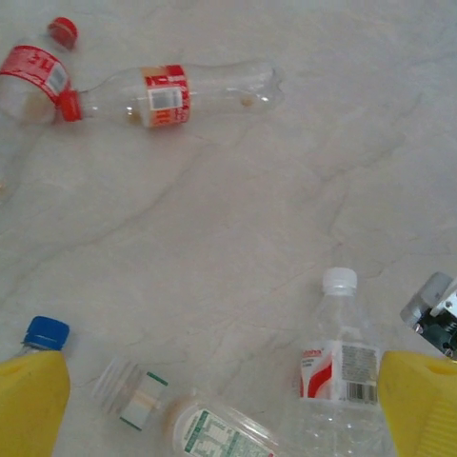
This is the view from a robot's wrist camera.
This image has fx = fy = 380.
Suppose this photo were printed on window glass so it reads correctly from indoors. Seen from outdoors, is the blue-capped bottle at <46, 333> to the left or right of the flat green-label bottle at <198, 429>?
right
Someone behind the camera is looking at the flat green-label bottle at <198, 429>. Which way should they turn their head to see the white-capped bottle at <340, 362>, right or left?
right
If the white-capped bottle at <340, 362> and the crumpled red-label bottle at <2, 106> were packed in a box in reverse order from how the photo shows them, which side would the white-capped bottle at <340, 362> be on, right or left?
left
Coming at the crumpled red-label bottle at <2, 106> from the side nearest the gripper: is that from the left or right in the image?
right
